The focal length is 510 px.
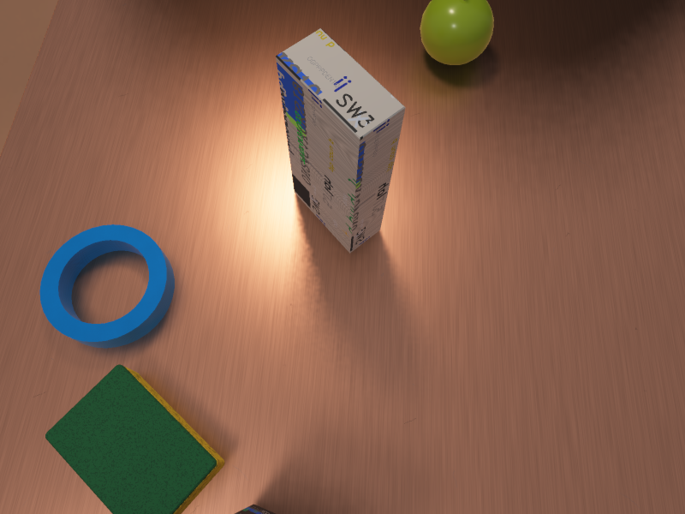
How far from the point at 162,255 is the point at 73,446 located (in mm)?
163

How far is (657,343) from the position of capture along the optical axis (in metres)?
0.453

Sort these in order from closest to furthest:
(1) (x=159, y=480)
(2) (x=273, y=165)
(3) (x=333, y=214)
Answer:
(1) (x=159, y=480), (3) (x=333, y=214), (2) (x=273, y=165)

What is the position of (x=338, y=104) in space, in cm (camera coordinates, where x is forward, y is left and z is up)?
(31.9, 0.2, 9.5)

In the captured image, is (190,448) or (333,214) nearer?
(190,448)

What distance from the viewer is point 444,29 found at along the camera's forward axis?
51.1cm

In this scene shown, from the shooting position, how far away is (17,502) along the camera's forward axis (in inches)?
15.57

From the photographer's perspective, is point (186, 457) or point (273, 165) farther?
point (273, 165)

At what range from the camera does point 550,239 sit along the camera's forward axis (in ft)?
1.602

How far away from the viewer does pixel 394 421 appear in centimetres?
42.4

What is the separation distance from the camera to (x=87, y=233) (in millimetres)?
455

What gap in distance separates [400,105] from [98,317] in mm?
319

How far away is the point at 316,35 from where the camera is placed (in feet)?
1.116

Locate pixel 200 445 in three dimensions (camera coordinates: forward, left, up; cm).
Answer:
(37.9, 10.5, -14.0)

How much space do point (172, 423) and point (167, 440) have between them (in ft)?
0.040

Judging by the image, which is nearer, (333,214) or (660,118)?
(333,214)

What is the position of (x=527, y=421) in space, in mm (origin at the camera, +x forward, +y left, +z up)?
(426, -153, -136)

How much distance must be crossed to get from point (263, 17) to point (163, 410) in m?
0.440

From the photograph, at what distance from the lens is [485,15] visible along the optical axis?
1.674ft

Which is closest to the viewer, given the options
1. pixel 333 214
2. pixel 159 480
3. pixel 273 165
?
pixel 159 480

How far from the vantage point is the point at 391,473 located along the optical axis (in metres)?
0.409

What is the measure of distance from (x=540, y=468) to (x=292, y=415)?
0.671 feet

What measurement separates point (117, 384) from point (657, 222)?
50.6 centimetres
